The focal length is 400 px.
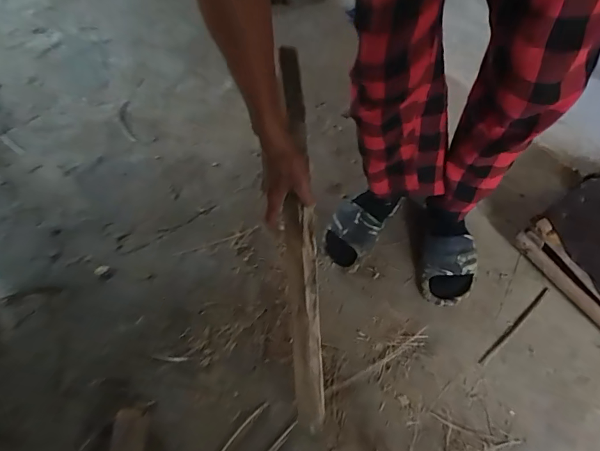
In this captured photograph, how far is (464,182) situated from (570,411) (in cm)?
50.9

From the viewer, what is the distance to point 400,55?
58.1 centimetres

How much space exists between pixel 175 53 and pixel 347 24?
0.666 m

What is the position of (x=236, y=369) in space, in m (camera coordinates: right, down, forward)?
(-0.137, 0.310, 0.869)

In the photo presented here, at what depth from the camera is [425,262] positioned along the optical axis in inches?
36.47

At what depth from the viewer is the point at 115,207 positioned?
1121mm

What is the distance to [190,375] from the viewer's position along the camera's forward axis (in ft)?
2.841

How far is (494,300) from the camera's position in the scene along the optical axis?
0.920 m

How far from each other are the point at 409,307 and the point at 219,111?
0.785m

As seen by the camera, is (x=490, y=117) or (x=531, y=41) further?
(x=490, y=117)

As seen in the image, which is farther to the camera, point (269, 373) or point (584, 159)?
point (584, 159)

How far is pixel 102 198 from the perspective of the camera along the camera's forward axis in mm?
1137

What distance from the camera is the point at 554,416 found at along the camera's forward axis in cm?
81.3

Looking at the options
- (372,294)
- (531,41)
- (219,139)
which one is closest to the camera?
(531,41)

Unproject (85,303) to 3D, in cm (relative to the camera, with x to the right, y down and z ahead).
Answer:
(-49.7, 18.0, 93.3)

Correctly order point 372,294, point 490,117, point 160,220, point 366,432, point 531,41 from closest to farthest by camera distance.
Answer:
1. point 531,41
2. point 490,117
3. point 366,432
4. point 372,294
5. point 160,220

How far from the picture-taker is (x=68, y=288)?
3.195 feet

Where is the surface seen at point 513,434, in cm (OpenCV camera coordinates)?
(42.5, 41.4, 80.0)

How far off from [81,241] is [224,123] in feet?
1.702

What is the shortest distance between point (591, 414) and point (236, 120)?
3.708ft

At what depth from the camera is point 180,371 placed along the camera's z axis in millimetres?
874

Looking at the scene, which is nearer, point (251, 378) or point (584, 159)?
point (251, 378)

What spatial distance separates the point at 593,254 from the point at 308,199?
656mm
